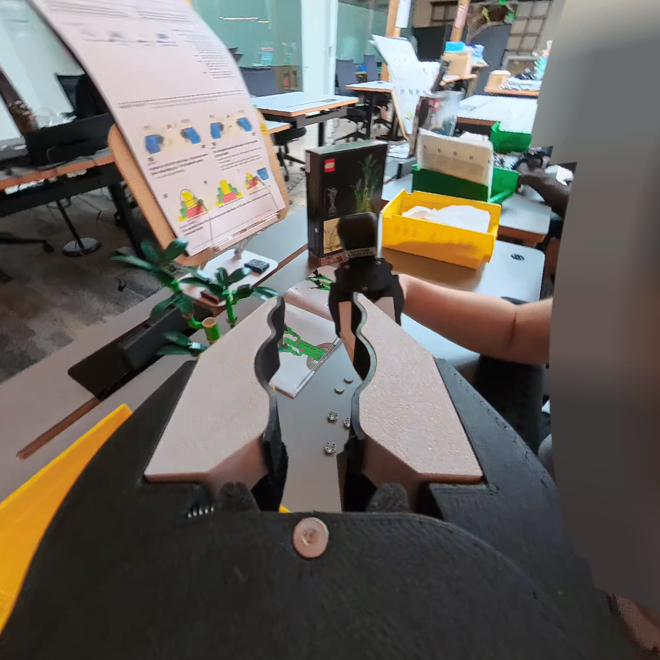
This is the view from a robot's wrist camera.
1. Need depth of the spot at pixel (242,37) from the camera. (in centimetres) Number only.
437.7
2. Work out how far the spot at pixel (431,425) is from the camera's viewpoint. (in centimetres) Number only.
7.4
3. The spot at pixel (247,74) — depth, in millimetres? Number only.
3086
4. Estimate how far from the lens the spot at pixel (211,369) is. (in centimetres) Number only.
9.0
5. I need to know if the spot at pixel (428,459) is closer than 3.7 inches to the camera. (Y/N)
Y
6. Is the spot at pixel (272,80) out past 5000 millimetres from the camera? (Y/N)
N
